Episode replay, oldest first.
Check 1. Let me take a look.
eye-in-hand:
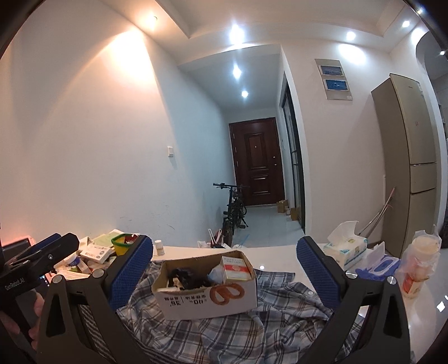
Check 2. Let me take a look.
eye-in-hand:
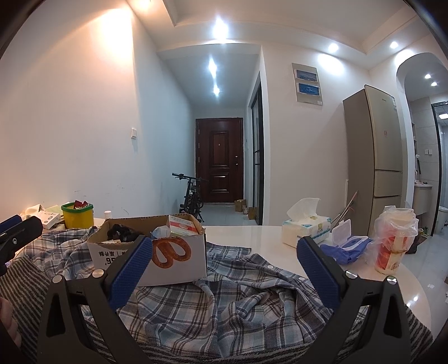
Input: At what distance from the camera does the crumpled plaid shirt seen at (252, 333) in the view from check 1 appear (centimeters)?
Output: 23.9 centimetres
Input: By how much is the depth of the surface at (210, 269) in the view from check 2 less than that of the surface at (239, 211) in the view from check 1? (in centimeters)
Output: 237.3 centimetres
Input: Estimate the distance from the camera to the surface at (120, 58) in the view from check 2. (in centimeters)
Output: 90.8 centimetres
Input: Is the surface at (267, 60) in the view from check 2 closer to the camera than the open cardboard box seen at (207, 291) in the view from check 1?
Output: no
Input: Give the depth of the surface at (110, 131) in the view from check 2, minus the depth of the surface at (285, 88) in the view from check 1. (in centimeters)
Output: -115.6 centimetres
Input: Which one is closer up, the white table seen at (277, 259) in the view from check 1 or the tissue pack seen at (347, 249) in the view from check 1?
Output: the tissue pack
